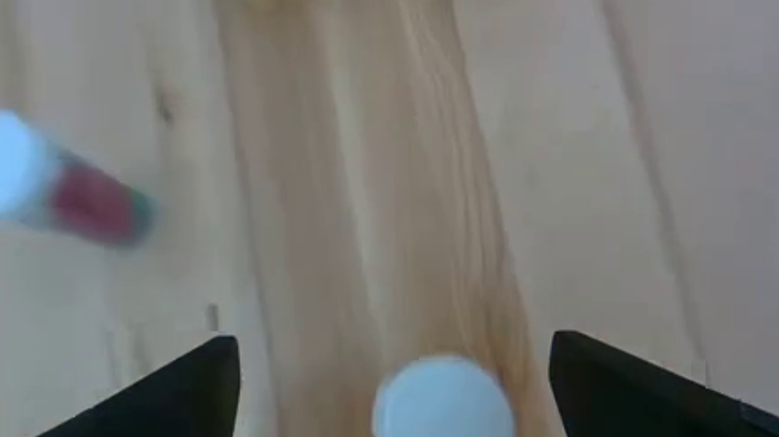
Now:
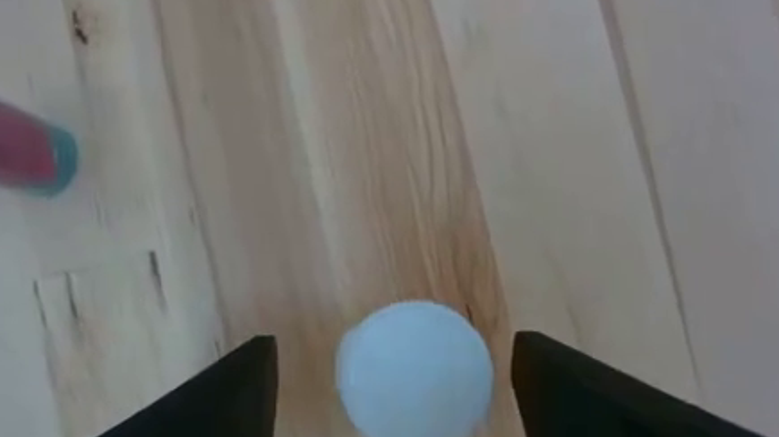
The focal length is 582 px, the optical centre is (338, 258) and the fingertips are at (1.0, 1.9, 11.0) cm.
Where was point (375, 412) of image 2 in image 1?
out of view
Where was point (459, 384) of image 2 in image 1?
[484, 432]
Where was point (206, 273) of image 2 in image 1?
[261, 327]
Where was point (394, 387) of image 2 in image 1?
[426, 432]
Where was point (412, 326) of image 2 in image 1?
[441, 376]
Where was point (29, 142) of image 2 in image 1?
[115, 206]
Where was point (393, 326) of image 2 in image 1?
[423, 375]
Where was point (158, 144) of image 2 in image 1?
[225, 210]
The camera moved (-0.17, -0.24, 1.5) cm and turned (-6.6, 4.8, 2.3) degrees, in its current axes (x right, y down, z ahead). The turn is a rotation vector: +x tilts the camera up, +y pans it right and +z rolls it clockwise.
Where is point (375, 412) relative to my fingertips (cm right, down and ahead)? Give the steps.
Same point in image 1: out of view, so can't triangulate
Depth ≈ 9.8 cm
Right of the camera = (x - centre x) × depth / focal length = (375 - 338) × 9.8 / 582 = 0.6 cm
Down from the camera = (y - centre y) × depth / focal length = (412 - 258) × 9.8 / 582 = 2.6 cm
From the fingertips = (right, down, depth) - fingertips = (0.6, 2.6, 9.8) - (1.0, 1.9, 11.0) = (-0.4, 0.7, -1.2) cm
If I closed now, would that point be between the fingertips? yes
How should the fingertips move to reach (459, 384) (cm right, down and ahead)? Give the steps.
Same point in image 1: (484, 432)
Lens distortion: small
Without the rotation = (484, 432) rotated by (6.6, -4.8, -2.3) degrees = (435, 354)
Shift in y = 354 - 384 = -30 px
Pixels from centre = 354 - 258 = 96 px
Depth = (focal length × move down - pixels from centre × move ahead) / shift = (582 × (-0.24) - 96 × 1.5) / (-30) = (-139.68 - 144) / (-30) = -283.68 / (-30) = 9.5 cm
Right of the camera = (x - centre x) × depth / focal length = (459 - 338) × 9.5 / 582 = 2.0 cm
Down from the camera = (y - centre y) × depth / focal length = (384 - 258) × 9.5 / 582 = 2.1 cm
From the fingertips = (right, down, depth) - fingertips = (2.0, 2.1, 9.5) - (1.0, 1.9, 11.0) = (1.0, 0.2, -1.5) cm
If I closed now, would that point be between the fingertips? yes
